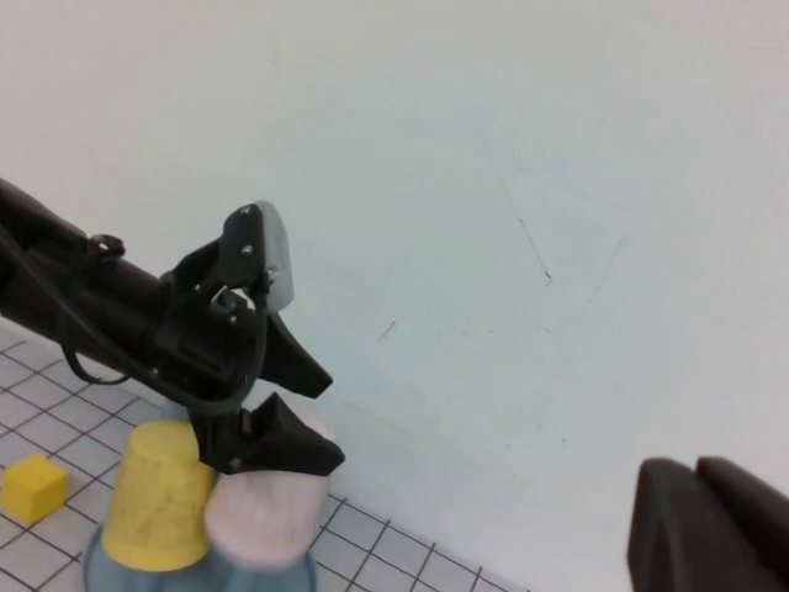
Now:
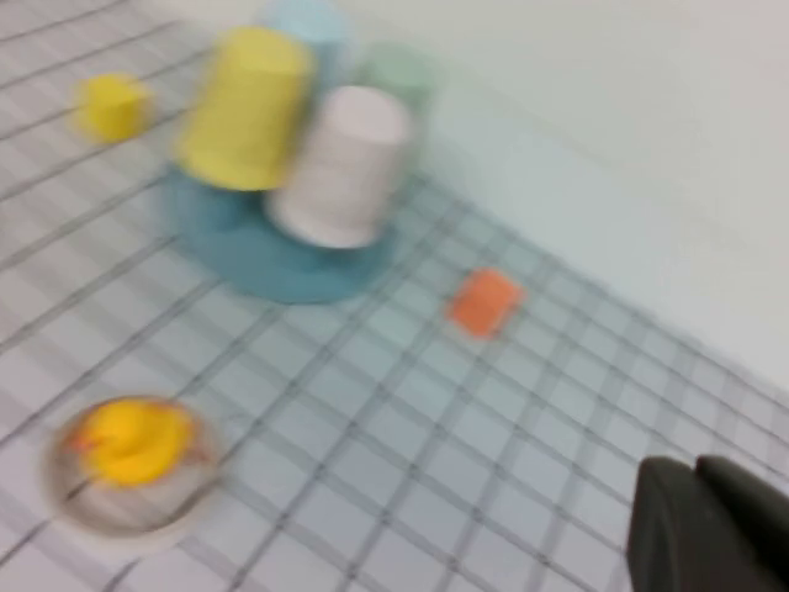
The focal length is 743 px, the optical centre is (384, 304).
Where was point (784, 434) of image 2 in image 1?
out of view
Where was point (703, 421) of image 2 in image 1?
out of view
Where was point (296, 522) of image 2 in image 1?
out of view
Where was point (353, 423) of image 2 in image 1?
out of view
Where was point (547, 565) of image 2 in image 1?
out of view
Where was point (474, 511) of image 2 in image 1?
out of view
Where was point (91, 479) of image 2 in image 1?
out of view
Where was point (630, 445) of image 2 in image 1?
out of view
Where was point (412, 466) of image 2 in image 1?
out of view
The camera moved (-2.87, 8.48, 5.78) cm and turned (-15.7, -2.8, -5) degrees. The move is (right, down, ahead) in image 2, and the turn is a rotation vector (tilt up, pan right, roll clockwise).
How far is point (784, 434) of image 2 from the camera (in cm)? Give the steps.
Match in image 1: out of view, so can't triangulate
Estimated depth ≈ 60.2 cm
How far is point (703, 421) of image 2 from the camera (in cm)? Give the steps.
Match in image 1: out of view, so can't triangulate
Estimated depth ≈ 58.0 cm
